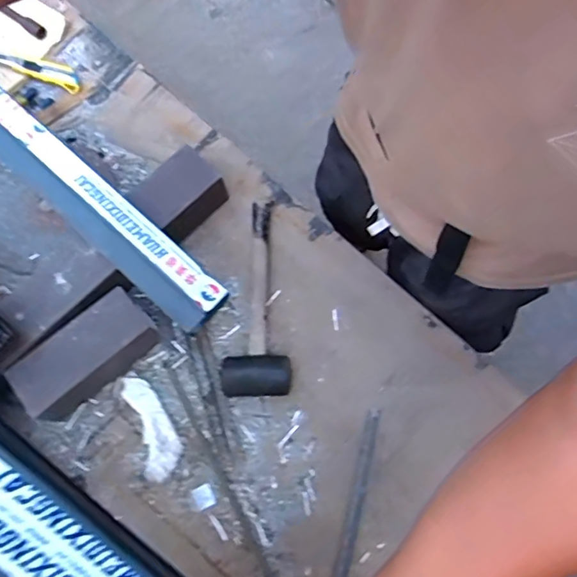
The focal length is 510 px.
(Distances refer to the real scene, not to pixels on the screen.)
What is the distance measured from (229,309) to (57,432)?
0.312 m

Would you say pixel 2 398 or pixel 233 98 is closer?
pixel 2 398

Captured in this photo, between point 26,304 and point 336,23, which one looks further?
point 336,23

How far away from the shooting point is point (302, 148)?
5.394ft

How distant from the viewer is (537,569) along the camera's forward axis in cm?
36.3

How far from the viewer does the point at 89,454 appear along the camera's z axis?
73.8 cm

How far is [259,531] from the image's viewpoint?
0.706 metres

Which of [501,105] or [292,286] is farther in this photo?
[292,286]

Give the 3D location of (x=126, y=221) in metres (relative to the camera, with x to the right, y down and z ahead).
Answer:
(-0.222, -0.091, 0.696)

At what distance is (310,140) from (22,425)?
1218 mm

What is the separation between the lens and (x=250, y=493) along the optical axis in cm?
72.0

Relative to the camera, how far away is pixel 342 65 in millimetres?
1701

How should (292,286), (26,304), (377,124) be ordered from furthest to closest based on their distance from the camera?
(292,286) → (26,304) → (377,124)

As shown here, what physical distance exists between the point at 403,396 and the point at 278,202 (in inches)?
14.12

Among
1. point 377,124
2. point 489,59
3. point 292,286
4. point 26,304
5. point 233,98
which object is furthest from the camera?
point 233,98

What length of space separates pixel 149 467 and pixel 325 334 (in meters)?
0.318

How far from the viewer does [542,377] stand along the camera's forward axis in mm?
1374

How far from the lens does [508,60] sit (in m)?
0.274

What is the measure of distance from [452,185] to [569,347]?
1.212 metres

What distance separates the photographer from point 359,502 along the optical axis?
71.1 cm

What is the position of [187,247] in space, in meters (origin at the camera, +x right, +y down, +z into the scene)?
(-0.164, -0.066, 0.822)

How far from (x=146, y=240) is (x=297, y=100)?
1180 millimetres

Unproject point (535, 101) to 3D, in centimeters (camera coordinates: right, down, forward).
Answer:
(13.2, -10.0, 27.2)
